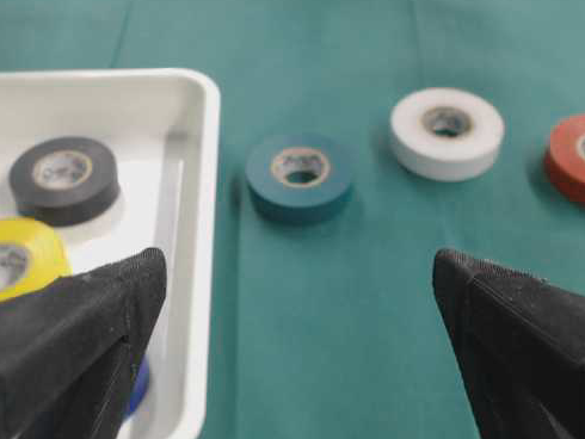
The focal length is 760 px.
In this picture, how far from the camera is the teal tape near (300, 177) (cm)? 51.0
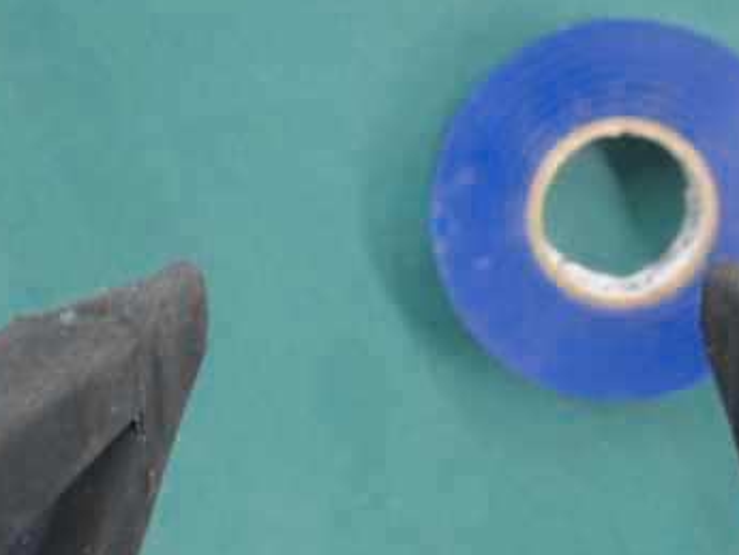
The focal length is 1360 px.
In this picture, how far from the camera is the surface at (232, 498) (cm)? 29.9
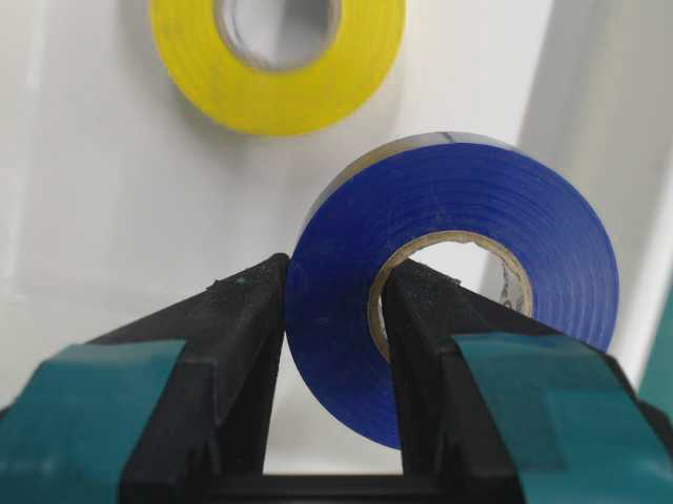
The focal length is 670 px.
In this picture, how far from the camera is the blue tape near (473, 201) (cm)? 12.6
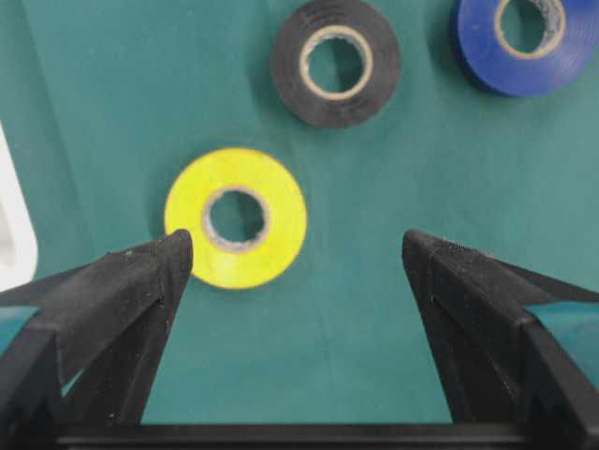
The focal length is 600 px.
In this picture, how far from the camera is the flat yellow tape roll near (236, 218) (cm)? 33.4
